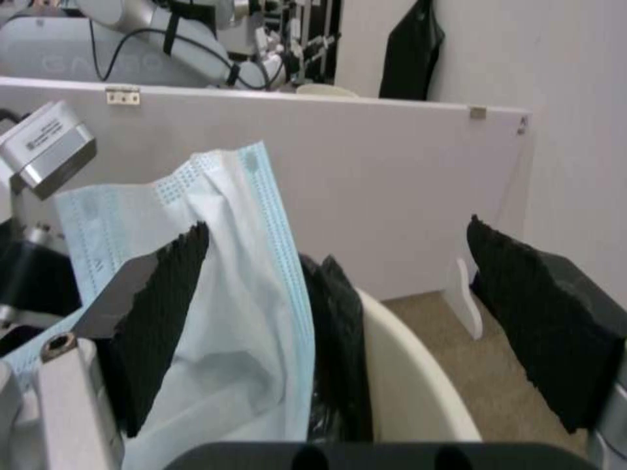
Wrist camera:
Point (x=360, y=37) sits 1605 mm from the camera.
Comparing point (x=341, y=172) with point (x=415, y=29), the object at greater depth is point (x=415, y=29).
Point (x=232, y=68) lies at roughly 787 mm from the camera.
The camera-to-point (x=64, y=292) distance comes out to 171 mm.
